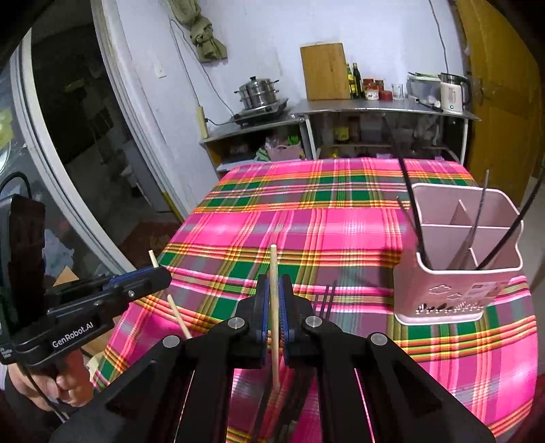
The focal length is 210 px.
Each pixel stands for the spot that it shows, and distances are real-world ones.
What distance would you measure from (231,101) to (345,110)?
1.00 m

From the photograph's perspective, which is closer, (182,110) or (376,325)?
(376,325)

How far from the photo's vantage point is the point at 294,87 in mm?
1315

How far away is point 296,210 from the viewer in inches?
16.76

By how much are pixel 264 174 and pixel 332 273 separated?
1.273 feet

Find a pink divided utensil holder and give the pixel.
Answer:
(456, 290)

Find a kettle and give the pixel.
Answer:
[451, 92]

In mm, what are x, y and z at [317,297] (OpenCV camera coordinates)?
(63, 93, 271)

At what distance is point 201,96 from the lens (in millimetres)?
1243

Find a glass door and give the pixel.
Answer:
(67,136)

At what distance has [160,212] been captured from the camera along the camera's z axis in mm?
2052

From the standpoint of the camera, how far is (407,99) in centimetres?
101.1

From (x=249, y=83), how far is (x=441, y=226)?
137.5 centimetres

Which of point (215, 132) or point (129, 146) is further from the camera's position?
point (129, 146)

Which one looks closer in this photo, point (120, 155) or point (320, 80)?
point (320, 80)

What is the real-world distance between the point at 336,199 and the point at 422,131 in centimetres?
129.4

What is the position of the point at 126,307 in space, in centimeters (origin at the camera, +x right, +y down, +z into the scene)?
(-10.3, 5.5, 11.5)

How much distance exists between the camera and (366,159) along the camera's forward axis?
20.59 inches

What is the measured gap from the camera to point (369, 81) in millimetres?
1064

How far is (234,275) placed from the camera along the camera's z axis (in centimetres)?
34.5
